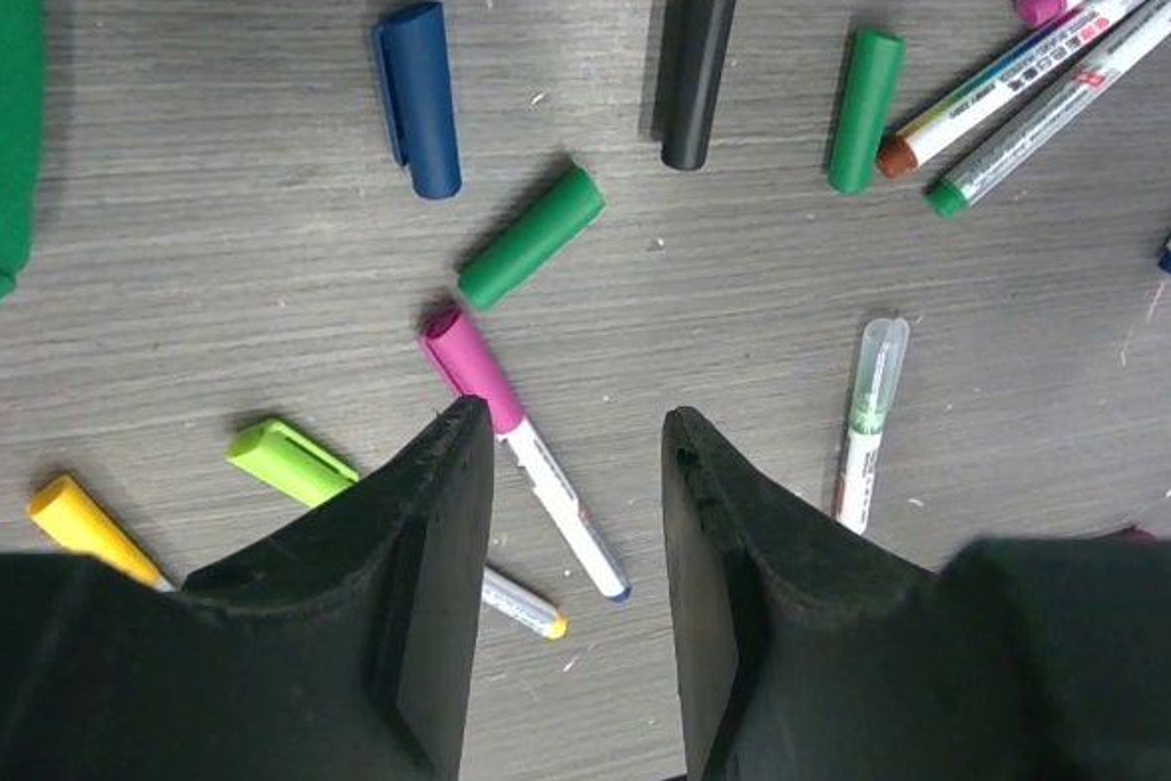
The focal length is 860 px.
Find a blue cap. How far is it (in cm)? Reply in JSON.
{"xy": [409, 36], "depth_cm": 16.7}
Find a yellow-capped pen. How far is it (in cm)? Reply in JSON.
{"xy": [74, 520], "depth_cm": 21.2}
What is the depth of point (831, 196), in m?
0.237
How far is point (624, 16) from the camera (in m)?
0.190
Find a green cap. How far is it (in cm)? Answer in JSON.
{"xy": [877, 48], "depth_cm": 20.3}
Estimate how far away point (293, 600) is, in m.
0.065
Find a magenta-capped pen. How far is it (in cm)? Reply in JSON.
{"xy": [449, 337], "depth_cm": 21.2}
